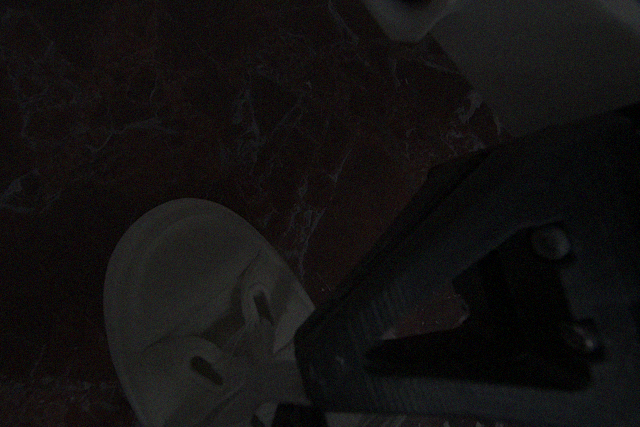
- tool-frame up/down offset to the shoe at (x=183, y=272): 0.2 centimeters up
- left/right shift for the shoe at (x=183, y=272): 5.1 centimeters left
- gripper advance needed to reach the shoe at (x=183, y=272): 6.1 centimeters
